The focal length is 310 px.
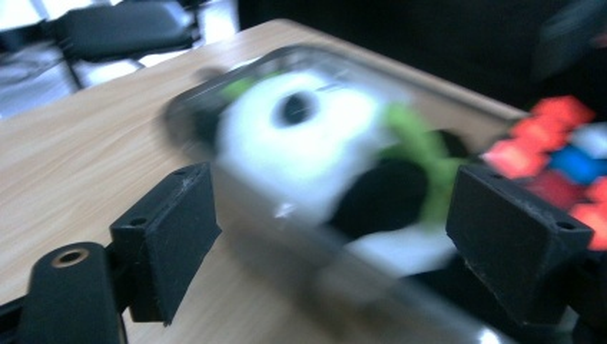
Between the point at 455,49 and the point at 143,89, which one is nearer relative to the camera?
the point at 143,89

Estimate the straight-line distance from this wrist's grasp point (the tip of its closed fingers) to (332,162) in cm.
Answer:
5.8

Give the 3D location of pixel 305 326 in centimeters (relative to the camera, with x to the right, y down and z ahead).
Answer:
(0.1, 11.2, 22.6)

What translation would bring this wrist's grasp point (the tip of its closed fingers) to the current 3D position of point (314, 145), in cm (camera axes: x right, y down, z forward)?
(-0.4, -1.7, 6.0)

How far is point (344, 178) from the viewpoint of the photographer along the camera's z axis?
0.169 metres

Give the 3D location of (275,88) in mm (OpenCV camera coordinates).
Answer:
(-19, -56, 207)

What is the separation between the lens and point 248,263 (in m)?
0.257

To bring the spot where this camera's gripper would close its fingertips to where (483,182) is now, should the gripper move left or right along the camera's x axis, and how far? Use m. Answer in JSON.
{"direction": "right", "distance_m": 0.043}

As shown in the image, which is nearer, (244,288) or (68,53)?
(244,288)

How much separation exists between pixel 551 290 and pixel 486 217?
2.3cm

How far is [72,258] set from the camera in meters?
0.062

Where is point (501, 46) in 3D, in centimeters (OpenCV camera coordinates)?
(59.2, -37.6, 92.2)

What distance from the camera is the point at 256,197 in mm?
161

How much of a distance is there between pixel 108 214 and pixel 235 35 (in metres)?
0.413

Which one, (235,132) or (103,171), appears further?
(103,171)

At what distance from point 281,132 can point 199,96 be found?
0.219ft

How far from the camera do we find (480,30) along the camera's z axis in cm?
94.4

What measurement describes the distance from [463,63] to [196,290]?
110.0cm

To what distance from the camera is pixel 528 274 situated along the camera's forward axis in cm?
7.7

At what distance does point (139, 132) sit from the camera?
0.361 meters

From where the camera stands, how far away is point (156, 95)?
1.371 ft

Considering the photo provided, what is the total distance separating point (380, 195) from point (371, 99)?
0.252 feet

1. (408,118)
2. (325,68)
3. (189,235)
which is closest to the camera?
(189,235)

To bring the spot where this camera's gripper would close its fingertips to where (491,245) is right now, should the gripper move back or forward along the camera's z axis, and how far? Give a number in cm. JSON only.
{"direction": "back", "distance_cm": 2.3}

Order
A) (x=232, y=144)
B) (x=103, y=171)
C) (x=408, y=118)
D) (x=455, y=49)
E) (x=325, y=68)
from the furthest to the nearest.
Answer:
(x=455, y=49), (x=103, y=171), (x=325, y=68), (x=232, y=144), (x=408, y=118)

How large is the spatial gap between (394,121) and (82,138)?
35.2cm

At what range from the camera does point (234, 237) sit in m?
0.273
